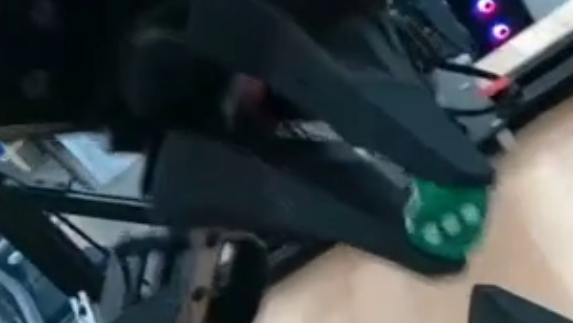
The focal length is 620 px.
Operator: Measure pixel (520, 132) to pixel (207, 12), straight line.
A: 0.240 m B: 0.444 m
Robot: B
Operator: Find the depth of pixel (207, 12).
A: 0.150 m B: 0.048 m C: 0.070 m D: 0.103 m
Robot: A
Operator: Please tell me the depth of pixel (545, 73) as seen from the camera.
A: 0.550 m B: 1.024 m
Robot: A
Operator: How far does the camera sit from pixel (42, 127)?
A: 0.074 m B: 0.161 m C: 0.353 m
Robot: B
